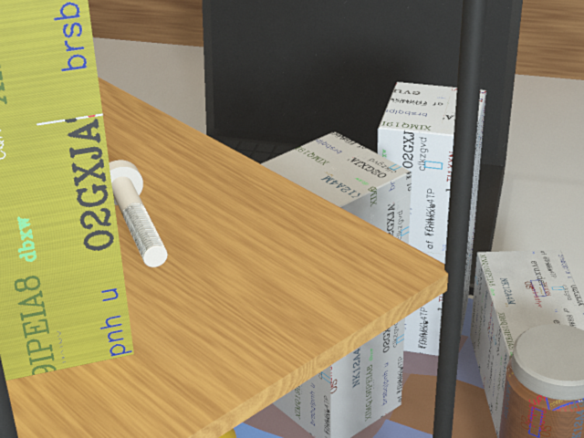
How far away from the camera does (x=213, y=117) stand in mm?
1111

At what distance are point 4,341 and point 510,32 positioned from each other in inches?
26.79

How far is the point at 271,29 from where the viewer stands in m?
1.053

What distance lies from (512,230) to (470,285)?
0.365 ft

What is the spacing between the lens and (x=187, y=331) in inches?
18.68

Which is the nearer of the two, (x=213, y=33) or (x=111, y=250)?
(x=111, y=250)

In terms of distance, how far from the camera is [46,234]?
418 millimetres

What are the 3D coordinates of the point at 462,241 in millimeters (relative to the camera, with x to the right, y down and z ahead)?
(78, 10, 495)

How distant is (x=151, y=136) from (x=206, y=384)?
0.221 metres

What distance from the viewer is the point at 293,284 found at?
1.648 feet

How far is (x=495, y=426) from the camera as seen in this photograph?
0.766 metres

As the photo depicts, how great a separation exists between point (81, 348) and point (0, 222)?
0.234 feet

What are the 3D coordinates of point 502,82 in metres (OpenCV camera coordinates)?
(0.199, -0.129, 1.018)

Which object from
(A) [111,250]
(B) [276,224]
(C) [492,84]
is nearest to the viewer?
(A) [111,250]

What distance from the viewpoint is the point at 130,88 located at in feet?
4.083

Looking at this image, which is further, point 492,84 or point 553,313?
point 492,84

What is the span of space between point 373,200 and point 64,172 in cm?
29.5

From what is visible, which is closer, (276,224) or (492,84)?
(276,224)

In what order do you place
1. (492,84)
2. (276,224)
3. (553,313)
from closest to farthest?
(276,224) < (553,313) < (492,84)

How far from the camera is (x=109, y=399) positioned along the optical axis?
1.440 feet

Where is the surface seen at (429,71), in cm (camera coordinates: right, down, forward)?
(13.2, -14.1, 103.2)

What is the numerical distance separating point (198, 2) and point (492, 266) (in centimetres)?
65.0

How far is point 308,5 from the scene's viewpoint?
1.032 m
